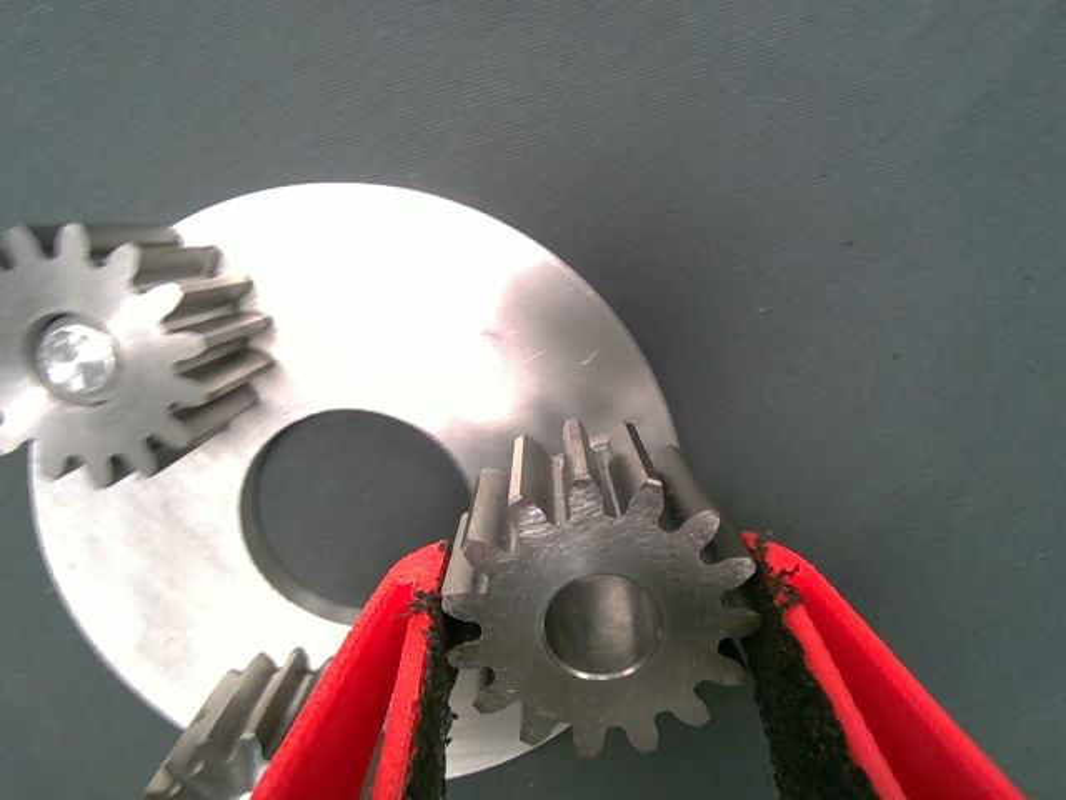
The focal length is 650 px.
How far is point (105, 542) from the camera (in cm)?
13.4
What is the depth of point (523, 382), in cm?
12.7
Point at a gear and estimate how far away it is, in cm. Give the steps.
Pixel: (127, 359)
Endpoints: (135, 227), (135, 470)
Size in pixels = 470 - 227 = 243 px
True size ≈ 4.0 cm
Distance from the camera = focal length × true size / size in pixels = 650 × 4.0 / 243 = 10.7 cm
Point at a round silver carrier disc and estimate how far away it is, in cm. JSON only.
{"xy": [417, 309], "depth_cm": 12.3}
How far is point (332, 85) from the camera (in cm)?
12.0
